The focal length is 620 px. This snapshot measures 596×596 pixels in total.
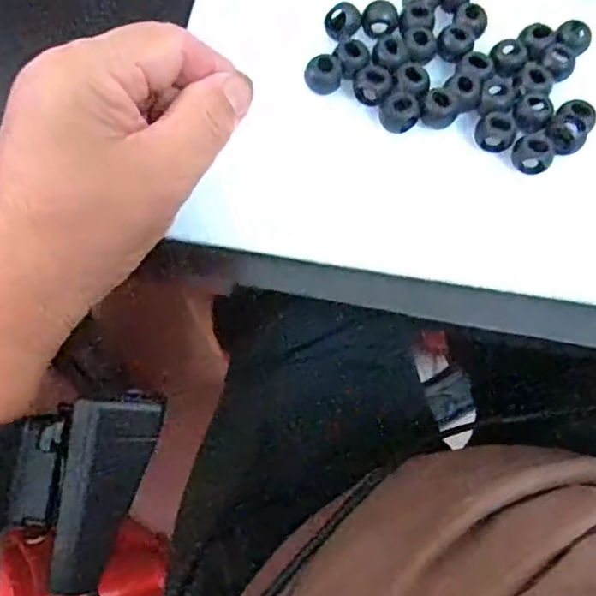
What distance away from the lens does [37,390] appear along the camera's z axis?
201mm

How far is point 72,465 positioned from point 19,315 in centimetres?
5.4

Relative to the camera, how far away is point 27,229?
0.187m

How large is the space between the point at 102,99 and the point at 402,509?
0.213 m

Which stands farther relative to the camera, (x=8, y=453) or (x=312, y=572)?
(x=312, y=572)

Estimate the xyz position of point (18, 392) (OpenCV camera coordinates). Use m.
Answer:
(-0.088, 0.030, 0.195)

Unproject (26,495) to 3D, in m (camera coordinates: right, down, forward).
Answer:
(-0.089, 0.065, 0.202)

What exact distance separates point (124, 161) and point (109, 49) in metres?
0.037

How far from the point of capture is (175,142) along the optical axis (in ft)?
0.674

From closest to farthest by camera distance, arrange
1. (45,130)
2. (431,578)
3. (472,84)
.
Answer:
(45,130) → (431,578) → (472,84)

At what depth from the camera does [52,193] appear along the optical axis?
188 millimetres

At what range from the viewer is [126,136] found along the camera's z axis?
198mm

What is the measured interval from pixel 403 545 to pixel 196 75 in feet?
0.677

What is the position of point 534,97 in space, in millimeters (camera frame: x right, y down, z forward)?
(109, -92, 283)

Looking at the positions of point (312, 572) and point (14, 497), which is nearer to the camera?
point (14, 497)

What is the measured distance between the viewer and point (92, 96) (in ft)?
0.633

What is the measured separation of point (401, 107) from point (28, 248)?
0.171m

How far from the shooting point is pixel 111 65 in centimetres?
19.7

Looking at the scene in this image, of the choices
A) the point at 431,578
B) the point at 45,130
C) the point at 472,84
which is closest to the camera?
the point at 45,130

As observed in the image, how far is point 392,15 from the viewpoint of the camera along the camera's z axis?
0.297 metres

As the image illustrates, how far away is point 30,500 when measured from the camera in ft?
0.665

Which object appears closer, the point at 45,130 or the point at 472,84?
the point at 45,130

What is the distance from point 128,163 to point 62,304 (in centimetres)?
5.0
